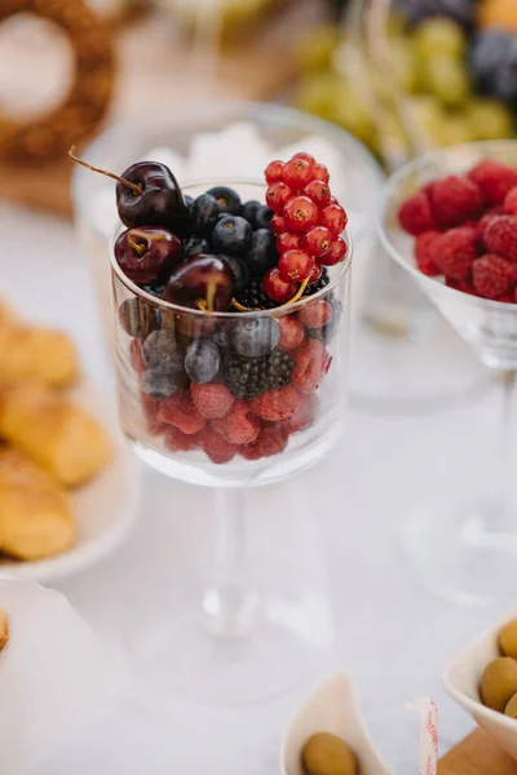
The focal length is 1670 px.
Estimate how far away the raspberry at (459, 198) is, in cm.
65.9
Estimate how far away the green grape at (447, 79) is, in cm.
97.8
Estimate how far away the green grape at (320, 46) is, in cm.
108.9
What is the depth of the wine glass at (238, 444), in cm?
59.5
